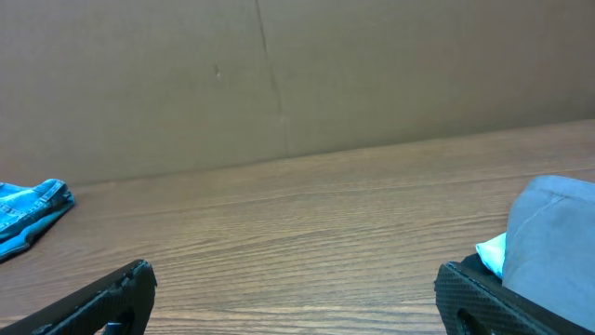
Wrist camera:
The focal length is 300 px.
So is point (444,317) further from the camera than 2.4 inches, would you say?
yes
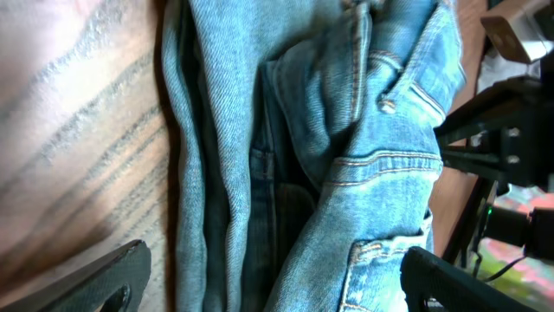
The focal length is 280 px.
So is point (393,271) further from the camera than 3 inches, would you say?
yes
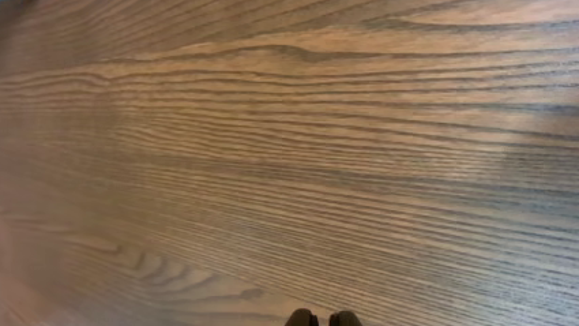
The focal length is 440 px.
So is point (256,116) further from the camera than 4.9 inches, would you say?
yes
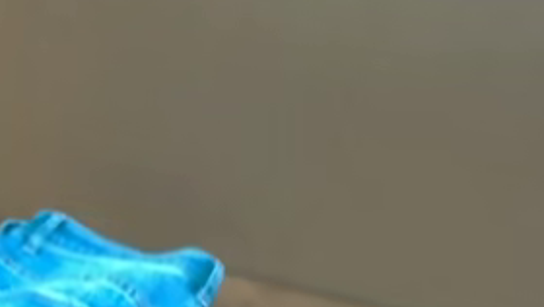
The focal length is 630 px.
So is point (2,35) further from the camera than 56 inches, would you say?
no
